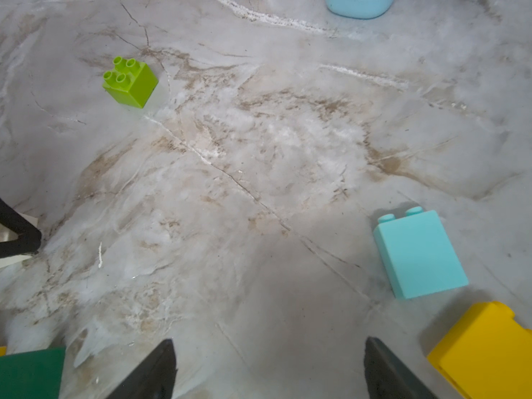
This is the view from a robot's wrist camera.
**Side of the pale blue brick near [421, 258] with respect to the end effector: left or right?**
Right.

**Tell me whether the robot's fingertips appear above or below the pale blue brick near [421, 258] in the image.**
Below.

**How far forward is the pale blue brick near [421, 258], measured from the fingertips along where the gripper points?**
4.2 cm.

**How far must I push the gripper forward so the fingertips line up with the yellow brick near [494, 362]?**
0.7 cm.

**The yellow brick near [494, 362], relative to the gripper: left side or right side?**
Right.

